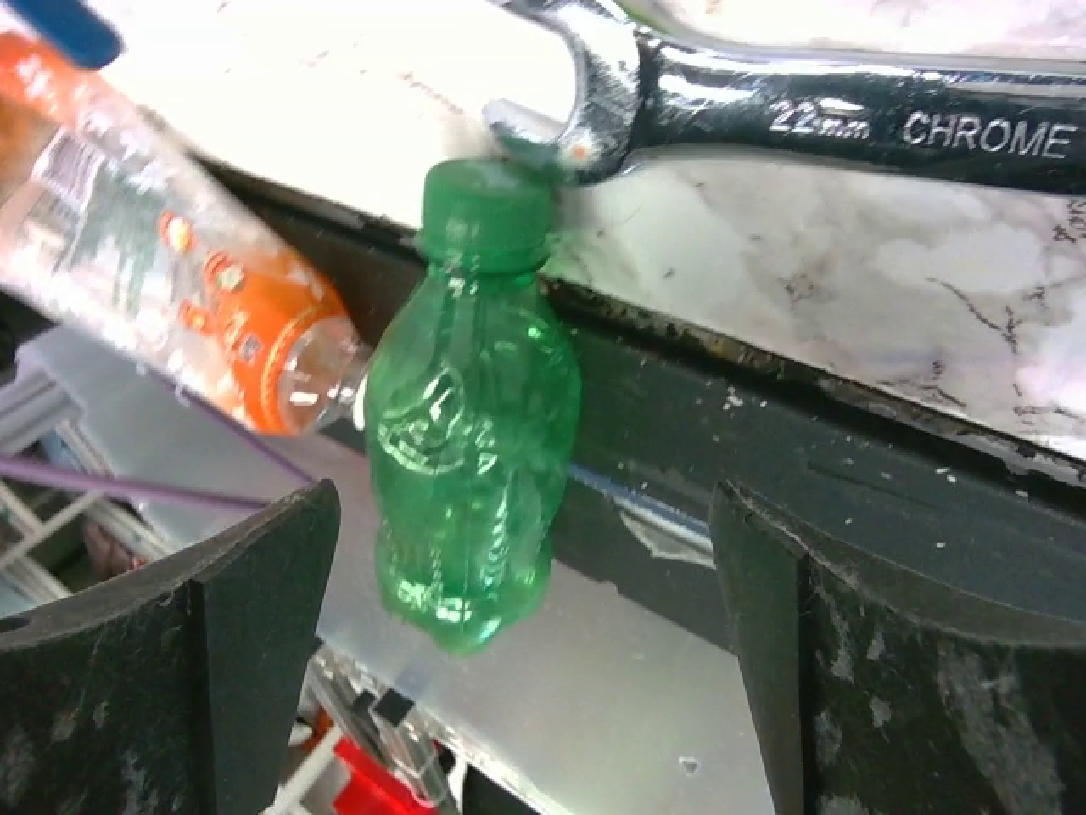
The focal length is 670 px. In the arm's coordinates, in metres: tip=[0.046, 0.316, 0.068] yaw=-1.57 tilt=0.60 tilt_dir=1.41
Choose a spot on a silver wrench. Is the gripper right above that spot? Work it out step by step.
Silver wrench: pixel (996, 123)
Going straight down, the gripper lands at: (644, 360)
Offset right in the image ≈ 0.057 m
Offset up in the image ≈ 0.078 m
Image right, in the arm's axes = (cos(yaw), sin(yaw)) = (cos(-1.57), sin(-1.57)) = (0.001, -1.000)
Image up, in the arm's axes = (-sin(yaw), cos(yaw)) = (1.000, 0.001)
Move = offset right × image right + offset up × image up = 0.057 × (0.001, -1.000) + 0.078 × (1.000, 0.001) = (0.078, -0.057) m
New position = tip + move = (0.046, 0.316) + (0.078, -0.057) = (0.124, 0.259) m
Length of the move = √(0.078² + (-0.057)²) = 0.097 m
Lined up (within 0.02 m)? 0.097 ≥ 0.02, so no
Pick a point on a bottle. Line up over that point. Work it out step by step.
Bottle: pixel (472, 389)
Going straight down, the gripper lands at: (644, 360)
Offset right in the image ≈ -0.026 m
Offset up in the image ≈ 0.008 m (measured in the arm's xy plane; from this camera angle, the point appears below the landing spot)
Image right, in the arm's axes = (cos(yaw), sin(yaw)) = (cos(-1.57), sin(-1.57)) = (0.001, -1.000)
Image up, in the arm's axes = (-sin(yaw), cos(yaw)) = (1.000, 0.001)
Move = offset right × image right + offset up × image up = -0.026 × (0.001, -1.000) + 0.008 × (1.000, 0.001) = (0.008, 0.026) m
New position = tip + move = (0.046, 0.316) + (0.008, 0.026) = (0.054, 0.342) m
Length of the move = √(0.008² + 0.026²) = 0.027 m
Lined up before the move (within 0.02 m)? 0.027 ≥ 0.02, so no
